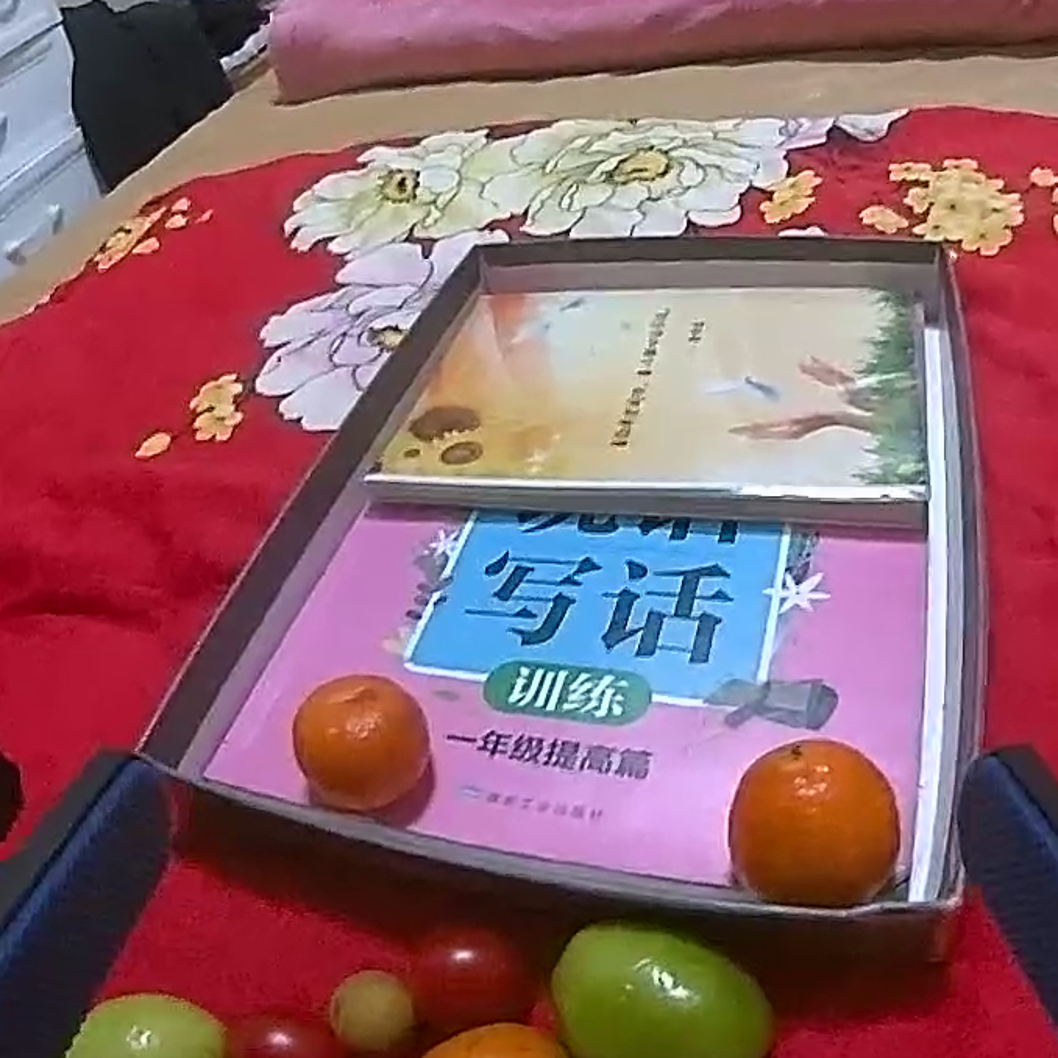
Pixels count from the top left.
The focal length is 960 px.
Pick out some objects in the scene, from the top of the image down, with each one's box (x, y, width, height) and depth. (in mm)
- gray shallow box: [142, 239, 844, 685], 278 mm
- yellow book: [373, 287, 554, 217], 364 mm
- pink book: [203, 507, 724, 378], 282 mm
- red cherry tomato: [406, 928, 131, 108], 208 mm

